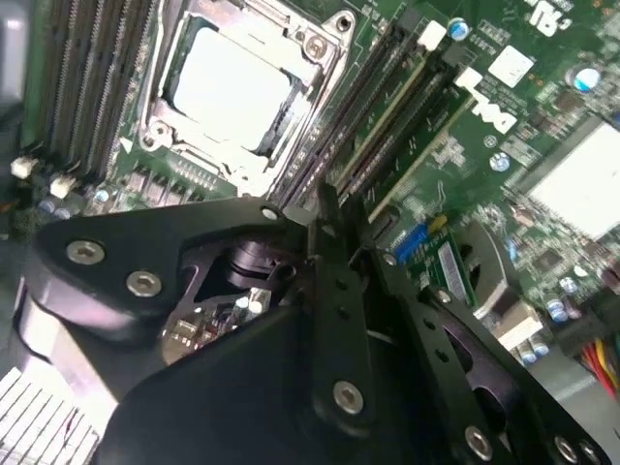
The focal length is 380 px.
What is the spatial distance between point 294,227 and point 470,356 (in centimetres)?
6.3

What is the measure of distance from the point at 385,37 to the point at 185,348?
0.698 feet

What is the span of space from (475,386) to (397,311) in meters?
0.030

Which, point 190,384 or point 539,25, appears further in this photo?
point 539,25

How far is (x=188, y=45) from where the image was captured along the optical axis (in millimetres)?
159

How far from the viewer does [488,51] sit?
15.2cm

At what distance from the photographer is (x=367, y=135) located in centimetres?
17.5

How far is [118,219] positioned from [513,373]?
0.102 metres

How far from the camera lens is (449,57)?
13.9 centimetres

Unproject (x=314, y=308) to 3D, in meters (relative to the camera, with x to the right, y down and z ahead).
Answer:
(0.001, 0.017, 0.082)

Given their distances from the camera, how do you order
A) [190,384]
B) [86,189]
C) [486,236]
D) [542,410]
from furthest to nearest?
[86,189]
[486,236]
[542,410]
[190,384]

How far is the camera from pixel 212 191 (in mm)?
205

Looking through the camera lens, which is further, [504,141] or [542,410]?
[504,141]

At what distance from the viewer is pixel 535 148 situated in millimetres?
171

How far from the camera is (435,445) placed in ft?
0.213

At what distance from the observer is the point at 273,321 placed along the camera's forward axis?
8.2 centimetres

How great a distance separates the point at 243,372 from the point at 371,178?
0.135 meters

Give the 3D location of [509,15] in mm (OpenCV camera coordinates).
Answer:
(77, -82, 145)

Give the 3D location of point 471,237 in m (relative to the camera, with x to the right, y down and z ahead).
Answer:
(0.070, 0.003, 0.164)

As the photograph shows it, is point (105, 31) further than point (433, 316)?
Yes

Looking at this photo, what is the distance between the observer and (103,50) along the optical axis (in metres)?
0.169

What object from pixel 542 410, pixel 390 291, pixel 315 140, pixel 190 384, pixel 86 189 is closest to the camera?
pixel 190 384
